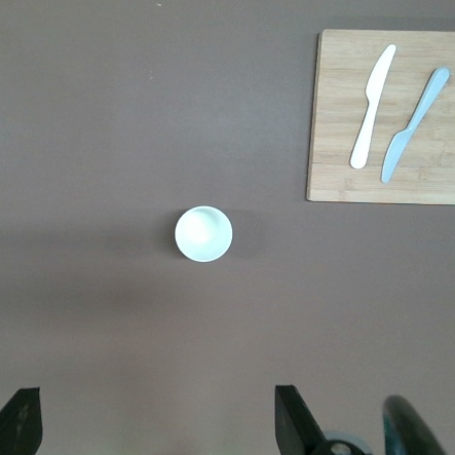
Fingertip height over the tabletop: 456 millimetres
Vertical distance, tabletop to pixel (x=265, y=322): 0 millimetres
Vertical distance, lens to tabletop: 607 millimetres
